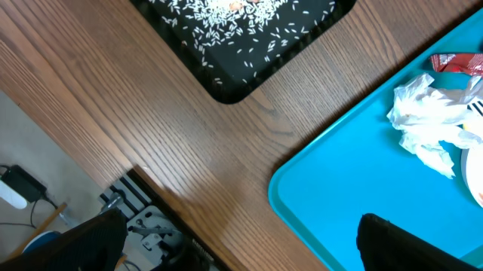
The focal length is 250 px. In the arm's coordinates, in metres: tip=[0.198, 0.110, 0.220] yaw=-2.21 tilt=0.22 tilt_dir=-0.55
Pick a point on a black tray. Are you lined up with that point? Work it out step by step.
Black tray: at (216, 65)
Going straight down, the gripper lands at: (245, 120)
Gap right in the image ≈ -0.034 m
Gap up in the image ≈ 0.068 m
Image right, in the arm's axes = (cos(yaw), sin(yaw)) = (cos(-2.21), sin(-2.21)) = (-0.597, -0.803)
Image up, in the arm's axes = (-sin(yaw), cos(yaw)) = (0.803, -0.597)
Move = gap right × image right + gap up × image up = -0.034 × (-0.597, -0.803) + 0.068 × (0.803, -0.597) = (0.075, -0.013) m
New position = tip + move = (0.198, 0.110) + (0.075, -0.013) = (0.273, 0.097) m
Distance to move = √(0.075² + (-0.013)²) = 0.076 m
Lined up (within 0.02 m)? 0.076 ≥ 0.02, so no
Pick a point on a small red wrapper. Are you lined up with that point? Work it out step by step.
Small red wrapper: at (465, 63)
Going straight down, the gripper lands at: (245, 120)
Gap right in the image ≈ 0.250 m
Gap up in the image ≈ 0.073 m
Image right, in the arm's axes = (cos(yaw), sin(yaw)) = (cos(-2.21), sin(-2.21)) = (-0.597, -0.803)
Image up, in the arm's axes = (-sin(yaw), cos(yaw)) = (0.803, -0.597)
Move = gap right × image right + gap up × image up = 0.250 × (-0.597, -0.803) + 0.073 × (0.803, -0.597) = (-0.091, -0.244) m
New position = tip + move = (0.198, 0.110) + (-0.091, -0.244) = (0.107, -0.134) m
Distance to move = √((-0.091)² + (-0.244)²) = 0.260 m
Lined up (within 0.02 m)? 0.260 ≥ 0.02, so no
